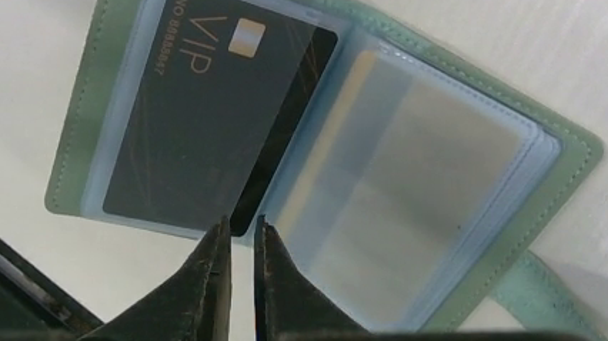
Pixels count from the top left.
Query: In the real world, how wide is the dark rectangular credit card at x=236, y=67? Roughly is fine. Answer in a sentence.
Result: I'd put it at 5 centimetres.
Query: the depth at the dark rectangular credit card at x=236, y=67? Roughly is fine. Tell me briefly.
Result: 17 centimetres.
